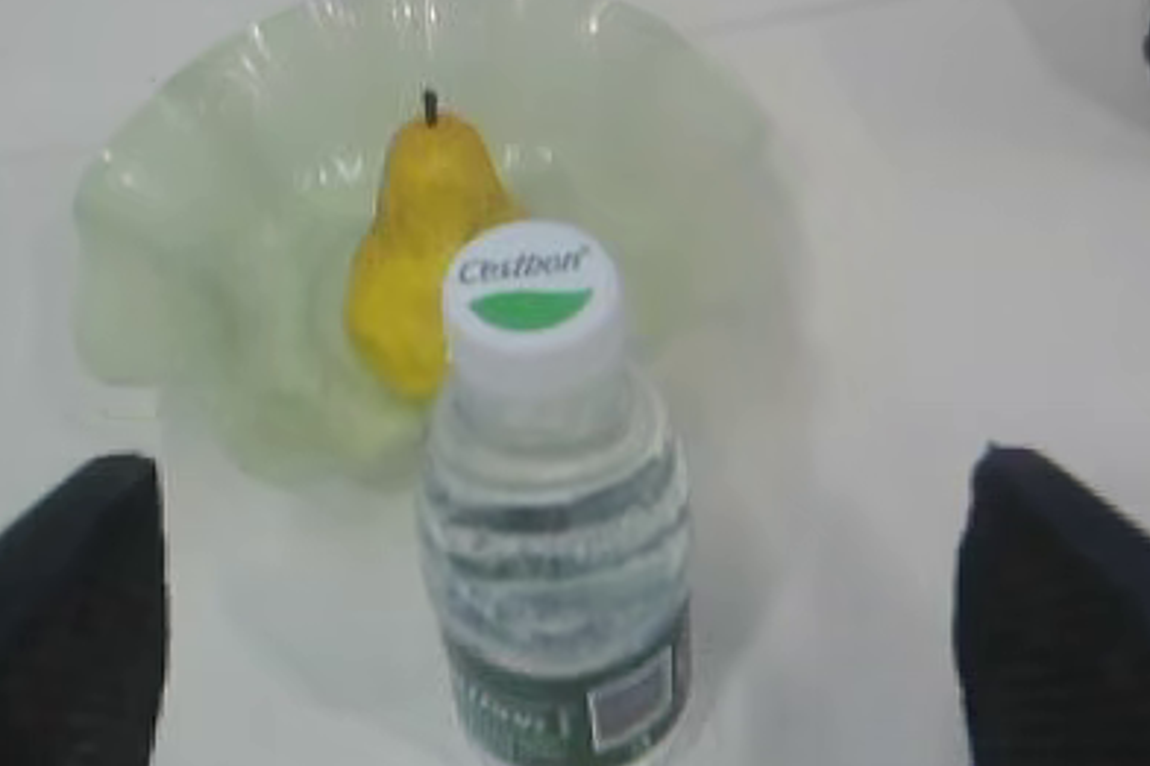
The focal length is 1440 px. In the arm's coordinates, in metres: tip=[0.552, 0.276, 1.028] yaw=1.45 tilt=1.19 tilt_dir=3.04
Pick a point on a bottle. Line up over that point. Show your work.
Bottle: at (552, 547)
Going straight down, the gripper lands: below the image
Offset right in the image ≈ -0.006 m
Offset up in the image ≈ 0.089 m
Image right, in the arm's axes = (cos(yaw), sin(yaw)) = (cos(1.45), sin(1.45)) = (0.121, 0.993)
Image up, in the arm's axes = (-sin(yaw), cos(yaw)) = (-0.993, 0.121)
Move = offset right × image right + offset up × image up = -0.006 × (0.121, 0.993) + 0.089 × (-0.993, 0.121) = (-0.089, 0.005) m
Goal = tip + move = (0.552, 0.276) + (-0.089, 0.005) = (0.463, 0.281) m
Length of the move = √((-0.089)² + 0.005²) = 0.089 m
Lined up to begin with (within 0.02 m)? 0.089 ≥ 0.02, so no
